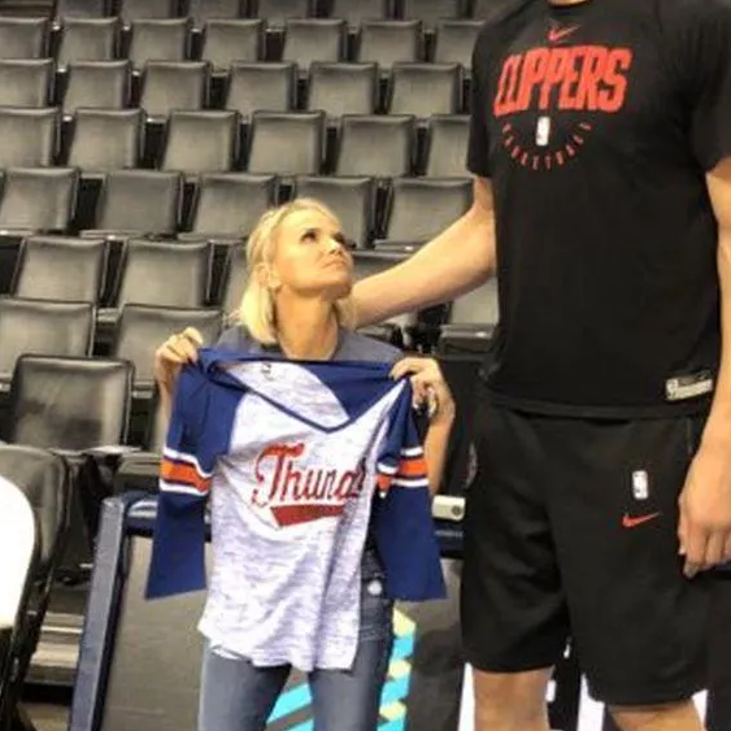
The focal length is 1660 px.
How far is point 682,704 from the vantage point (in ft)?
7.61

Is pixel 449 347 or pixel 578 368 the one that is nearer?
pixel 578 368

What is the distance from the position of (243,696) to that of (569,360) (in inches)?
27.2

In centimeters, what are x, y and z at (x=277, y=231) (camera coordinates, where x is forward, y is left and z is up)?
(248, 13, 20)

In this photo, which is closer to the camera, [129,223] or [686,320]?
[686,320]

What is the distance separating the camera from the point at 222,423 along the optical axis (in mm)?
2493

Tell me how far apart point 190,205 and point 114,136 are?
2.29 ft

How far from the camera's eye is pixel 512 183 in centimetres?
237

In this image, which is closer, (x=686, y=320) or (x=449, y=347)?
(x=686, y=320)

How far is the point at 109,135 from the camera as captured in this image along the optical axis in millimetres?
7442

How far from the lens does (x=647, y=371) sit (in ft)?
7.52

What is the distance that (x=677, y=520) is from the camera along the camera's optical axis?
2.27 metres

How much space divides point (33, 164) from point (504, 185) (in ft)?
17.5

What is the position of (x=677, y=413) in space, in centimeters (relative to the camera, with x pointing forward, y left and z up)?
(229, -43, -7)

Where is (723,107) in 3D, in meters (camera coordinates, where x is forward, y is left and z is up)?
(2.21, -0.48, 0.34)

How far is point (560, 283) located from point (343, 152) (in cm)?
484

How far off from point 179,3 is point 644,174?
7128 mm

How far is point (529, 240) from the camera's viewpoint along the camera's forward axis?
7.71ft

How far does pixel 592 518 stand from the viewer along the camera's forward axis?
7.56 ft

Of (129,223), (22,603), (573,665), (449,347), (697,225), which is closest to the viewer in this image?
(697,225)

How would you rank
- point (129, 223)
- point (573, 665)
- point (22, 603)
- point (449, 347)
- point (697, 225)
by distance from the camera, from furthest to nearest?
point (129, 223), point (449, 347), point (22, 603), point (573, 665), point (697, 225)

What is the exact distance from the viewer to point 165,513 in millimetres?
2525

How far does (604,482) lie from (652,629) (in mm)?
214
